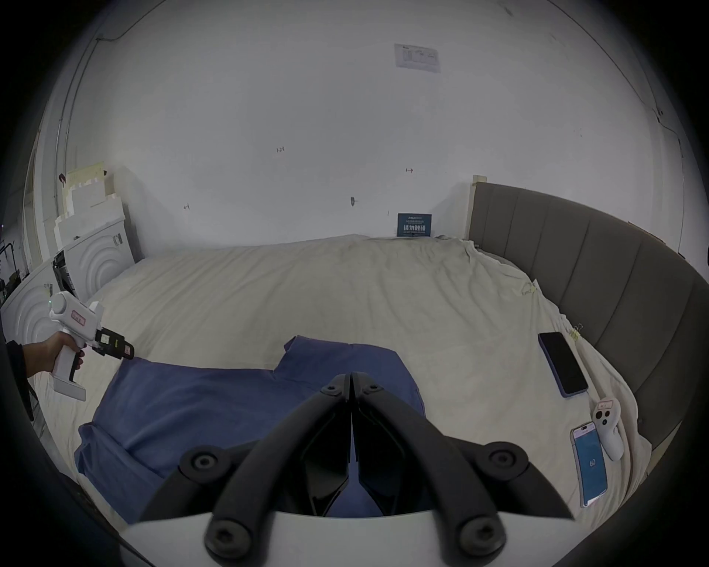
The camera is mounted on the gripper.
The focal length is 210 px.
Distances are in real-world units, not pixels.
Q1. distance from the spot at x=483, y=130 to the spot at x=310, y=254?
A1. Approximately 1069 mm.

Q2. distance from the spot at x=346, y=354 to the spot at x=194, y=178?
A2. Approximately 1238 mm.

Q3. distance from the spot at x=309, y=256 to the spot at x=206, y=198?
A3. Approximately 762 mm.

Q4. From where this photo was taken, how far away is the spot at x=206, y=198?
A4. Approximately 912 mm.

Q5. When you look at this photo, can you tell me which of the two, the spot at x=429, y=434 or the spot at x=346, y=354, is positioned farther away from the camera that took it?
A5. The spot at x=346, y=354.

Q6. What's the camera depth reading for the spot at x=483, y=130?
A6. Approximately 750 mm.

